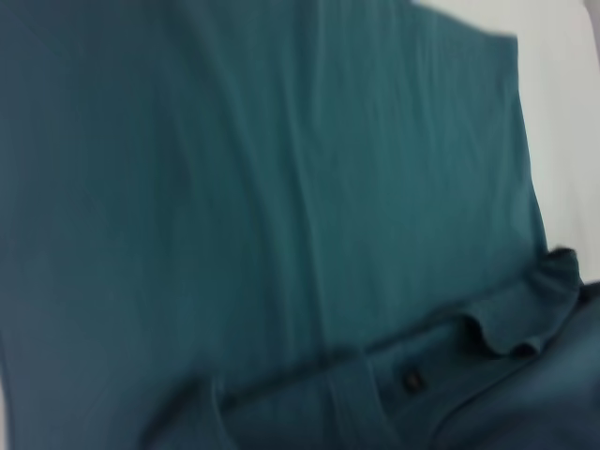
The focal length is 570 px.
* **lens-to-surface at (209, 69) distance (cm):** 31.0
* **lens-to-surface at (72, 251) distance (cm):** 24.3
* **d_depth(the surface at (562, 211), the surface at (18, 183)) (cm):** 41.0
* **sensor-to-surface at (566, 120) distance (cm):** 69.7
